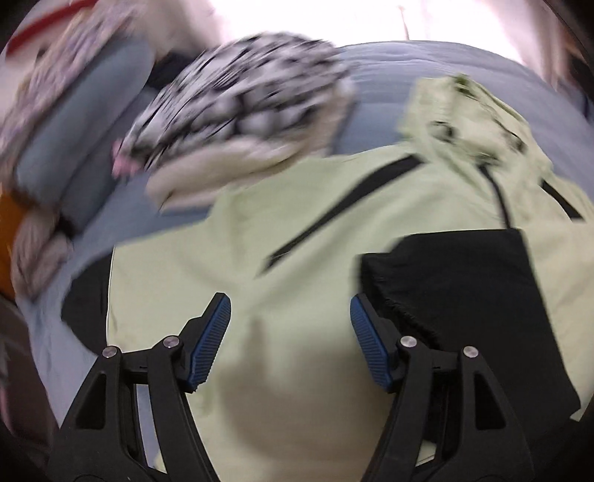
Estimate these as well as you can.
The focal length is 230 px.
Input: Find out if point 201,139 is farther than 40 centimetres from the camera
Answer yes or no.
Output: no
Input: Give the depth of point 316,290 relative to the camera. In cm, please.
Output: Roughly 16.9 centimetres from the viewpoint.
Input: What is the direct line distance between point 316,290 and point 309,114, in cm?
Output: ~20.2 centimetres
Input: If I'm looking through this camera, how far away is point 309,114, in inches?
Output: Its depth is about 9.7 inches.
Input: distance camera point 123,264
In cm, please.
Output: Around 29.8 centimetres.
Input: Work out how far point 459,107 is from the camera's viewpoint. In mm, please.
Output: Estimated at 245 millimetres.
